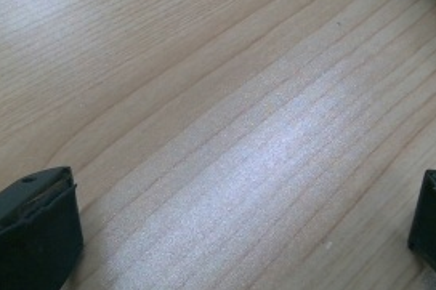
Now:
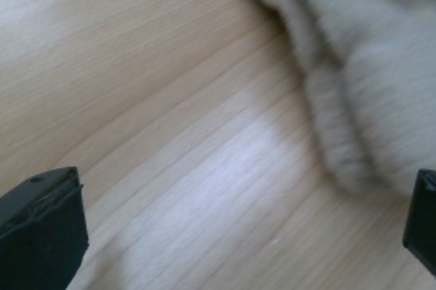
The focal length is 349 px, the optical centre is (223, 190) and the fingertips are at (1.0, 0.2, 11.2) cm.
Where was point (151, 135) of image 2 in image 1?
[172, 113]
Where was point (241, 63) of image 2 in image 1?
[283, 24]
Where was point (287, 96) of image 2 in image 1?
[342, 63]
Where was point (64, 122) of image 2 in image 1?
[71, 100]
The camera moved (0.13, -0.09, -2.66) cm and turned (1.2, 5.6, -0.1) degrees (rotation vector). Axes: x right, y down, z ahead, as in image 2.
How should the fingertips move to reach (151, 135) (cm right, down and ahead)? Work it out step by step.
In image 1: (172, 113)
Lens distortion: small
With the camera's turn undone = (172, 113) rotated by (-1.2, -5.6, 0.1) degrees = (137, 119)
Shift in y = 119 − 135 = -16 px
Pixels from centre = 119 − 190 = -71 px
Depth = (focal length × move down − pixels from centre × move ahead) ÷ shift = (349 × (-0.09) − (-71) × (-2.66)) ÷ (-16) = (-31.41 − 188.86) ÷ (-16) = -220.27 ÷ (-16) = 13.8 cm
Right of the camera = (x − centre x) × depth ÷ focal length = (151 − 223) × 13.8 ÷ 349 = -2.8 cm
Down from the camera = (y − centre y) × depth ÷ focal length = (135 − 190) × 13.8 ÷ 349 = -2.2 cm
From the fingertips = (right, down, depth) − fingertips = (-2.8, -2.2, 13.8) − (1.0, 0.2, 11.2) = (-3.8, -2.4, 2.6) cm
Between the fingers? no
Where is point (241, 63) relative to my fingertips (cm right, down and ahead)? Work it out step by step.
In image 1: (283, 24)
Lens distortion: small
With the camera's turn undone = (283, 24) rotated by (-1.2, -5.6, 0.1) degrees = (248, 35)
Shift in y = 35 − 63 = -28 px
Pixels from centre = 35 − 190 = -155 px
Depth = (focal length × move down − pixels from centre × move ahead) ÷ shift = (349 × (-0.09) − (-155) × (-2.66)) ÷ (-28) = (-31.41 − 412.3) ÷ (-28) = -443.71 ÷ (-28) = 15.8 cm
Right of the camera = (x − centre x) × depth ÷ focal length = (241 − 223) × 15.8 ÷ 349 = 0.8 cm
Down from the camera = (y − centre y) × depth ÷ focal length = (63 − 190) × 15.8 ÷ 349 = -5.7 cm
From the fingertips = (right, down, depth) − fingertips = (0.8, -5.7, 15.8) − (1.0, 0.2, 11.2) = (-0.2, -5.9, 4.6) cm
Between the fingers? no
